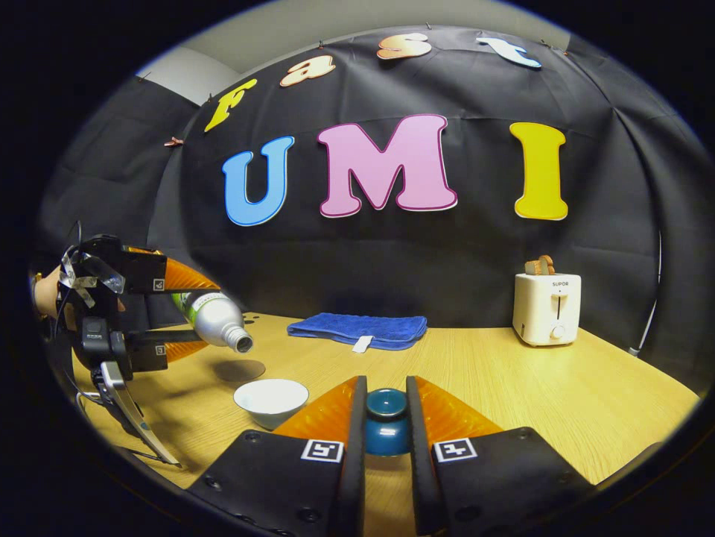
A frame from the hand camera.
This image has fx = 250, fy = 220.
Give me the direct distance from the lid at [386, 425] to the point at [360, 164]. 26.2 in
Looking at this photo, is the lid at [386, 425] or the point at [360, 164] farther from where the picture was taken? The point at [360, 164]
Is the point at [434, 368] less than 23 in from the camera? Yes
What is the distance between the camera and the point at [535, 189]? 16.7 in
What's the z-distance of the point at [245, 157] from the camera? 30.2 in
which is deeper the point at [282, 104] or the point at [533, 356] The point at [282, 104]
Check whether the distance from the camera to the point at [466, 426] exceeds 1 in. Yes
Estimate the true distance between the point at [434, 368] and the point at [535, 189]. 20.1 in
